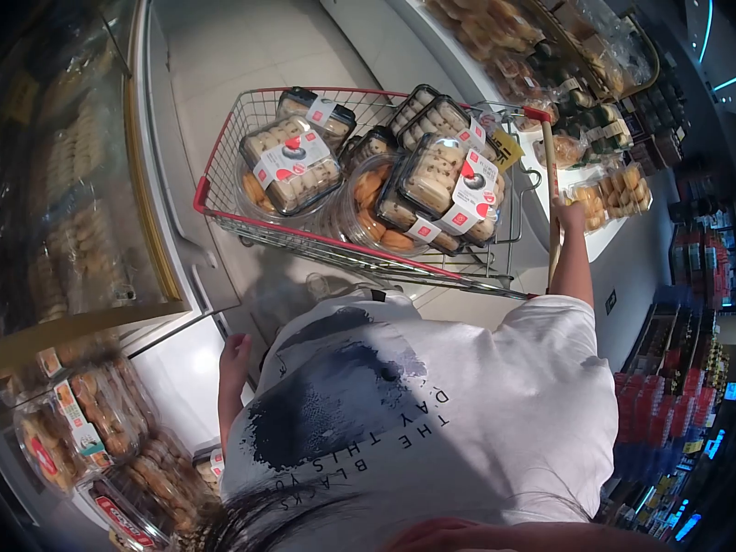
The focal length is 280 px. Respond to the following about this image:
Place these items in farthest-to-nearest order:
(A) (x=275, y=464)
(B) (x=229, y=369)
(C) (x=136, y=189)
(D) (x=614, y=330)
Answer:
1. (D) (x=614, y=330)
2. (C) (x=136, y=189)
3. (B) (x=229, y=369)
4. (A) (x=275, y=464)

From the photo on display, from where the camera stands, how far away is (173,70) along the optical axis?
3.316ft

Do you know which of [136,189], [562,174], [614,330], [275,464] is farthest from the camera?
[614,330]

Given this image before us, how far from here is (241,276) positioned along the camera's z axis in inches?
48.00

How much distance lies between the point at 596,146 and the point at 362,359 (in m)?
1.225

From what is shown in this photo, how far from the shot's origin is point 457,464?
0.534 feet

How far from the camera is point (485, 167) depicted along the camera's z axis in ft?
1.497

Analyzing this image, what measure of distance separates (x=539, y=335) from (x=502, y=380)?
9.2 centimetres

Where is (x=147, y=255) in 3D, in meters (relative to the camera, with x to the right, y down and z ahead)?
(-0.490, -0.043, 0.485)

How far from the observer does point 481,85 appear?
87.5 centimetres

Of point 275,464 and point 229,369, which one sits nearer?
point 275,464

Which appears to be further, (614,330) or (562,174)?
(614,330)

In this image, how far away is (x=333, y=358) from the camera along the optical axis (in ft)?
0.889

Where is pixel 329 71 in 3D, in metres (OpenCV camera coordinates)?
(-0.243, -1.240, 1.380)

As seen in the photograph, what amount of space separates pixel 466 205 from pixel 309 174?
0.299 meters

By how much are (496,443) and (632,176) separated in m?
1.344

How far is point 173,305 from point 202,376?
0.597 ft

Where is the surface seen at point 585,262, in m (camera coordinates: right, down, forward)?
(0.381, -0.022, 0.388)

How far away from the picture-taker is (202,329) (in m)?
0.575

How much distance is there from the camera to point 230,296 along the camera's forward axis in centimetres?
111.5

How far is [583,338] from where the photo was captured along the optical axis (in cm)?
25.9

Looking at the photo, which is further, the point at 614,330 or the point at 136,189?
the point at 614,330

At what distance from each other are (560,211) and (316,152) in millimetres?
513
